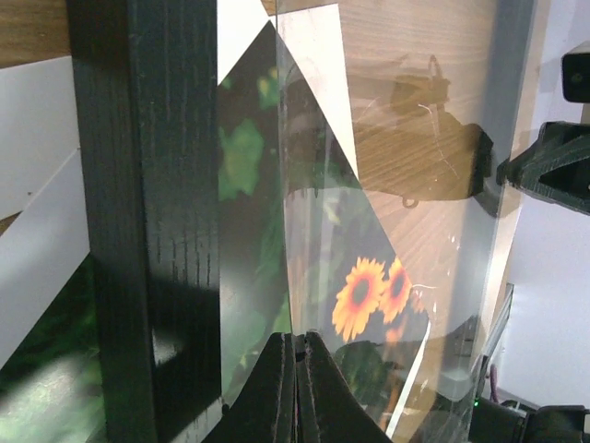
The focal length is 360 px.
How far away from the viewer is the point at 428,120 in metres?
0.221

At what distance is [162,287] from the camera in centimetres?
7.2

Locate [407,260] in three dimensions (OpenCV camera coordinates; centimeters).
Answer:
(7.3, 2.3, 23.2)

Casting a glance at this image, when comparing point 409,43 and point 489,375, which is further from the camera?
point 489,375

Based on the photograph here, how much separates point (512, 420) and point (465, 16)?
474 millimetres

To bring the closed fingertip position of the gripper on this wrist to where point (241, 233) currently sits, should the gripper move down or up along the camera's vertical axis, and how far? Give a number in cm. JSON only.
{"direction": "up", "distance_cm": 3.1}

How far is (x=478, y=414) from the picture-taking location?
0.478m

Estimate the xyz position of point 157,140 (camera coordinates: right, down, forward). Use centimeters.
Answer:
(-2.5, -1.5, 6.5)

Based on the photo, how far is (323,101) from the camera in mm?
139

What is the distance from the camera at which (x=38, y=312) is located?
3.07 inches

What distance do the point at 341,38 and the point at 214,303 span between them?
11.5 centimetres

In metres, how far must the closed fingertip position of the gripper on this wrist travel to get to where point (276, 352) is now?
0.017

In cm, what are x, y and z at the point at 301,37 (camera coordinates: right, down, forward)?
(0.3, -6.5, 12.5)

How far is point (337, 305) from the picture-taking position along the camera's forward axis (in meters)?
0.176

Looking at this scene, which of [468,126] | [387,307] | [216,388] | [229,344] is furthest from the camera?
[468,126]

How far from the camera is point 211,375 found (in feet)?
0.284

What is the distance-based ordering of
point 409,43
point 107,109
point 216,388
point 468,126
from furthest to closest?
point 468,126
point 409,43
point 216,388
point 107,109

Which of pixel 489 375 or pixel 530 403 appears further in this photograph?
pixel 530 403

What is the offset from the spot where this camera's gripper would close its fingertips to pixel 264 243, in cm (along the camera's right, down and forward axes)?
(-1.1, -2.8, 3.4)

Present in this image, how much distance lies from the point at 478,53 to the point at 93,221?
0.979ft

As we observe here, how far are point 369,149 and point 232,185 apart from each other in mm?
84

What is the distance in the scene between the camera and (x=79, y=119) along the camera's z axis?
0.247 feet

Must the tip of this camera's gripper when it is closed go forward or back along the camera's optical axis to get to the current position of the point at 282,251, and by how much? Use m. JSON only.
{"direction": "forward", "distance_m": 0.043}

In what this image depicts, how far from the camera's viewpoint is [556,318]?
0.679 meters

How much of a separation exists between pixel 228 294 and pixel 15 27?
86mm

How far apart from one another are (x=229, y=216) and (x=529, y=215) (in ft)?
2.235

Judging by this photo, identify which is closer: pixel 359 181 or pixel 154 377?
pixel 154 377
